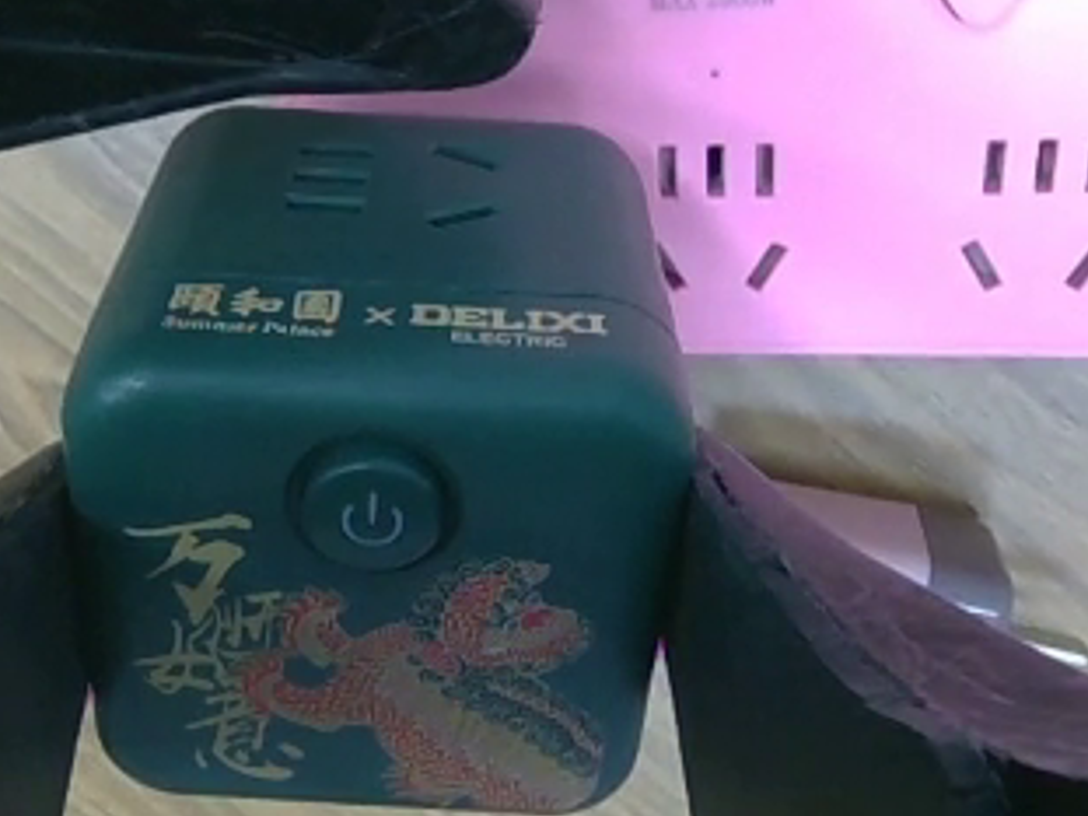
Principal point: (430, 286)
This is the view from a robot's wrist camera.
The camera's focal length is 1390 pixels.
[request] With axes x right, y down, z forward, give the vector in cm that goes from the camera to the pink triangular power strip.
[reply] (6.2, -2.1, 17.4)
[request] camera frame is x right, y down, z forward. where is the dark green cube plug, in cm?
[reply] (-0.4, 1.3, 11.9)
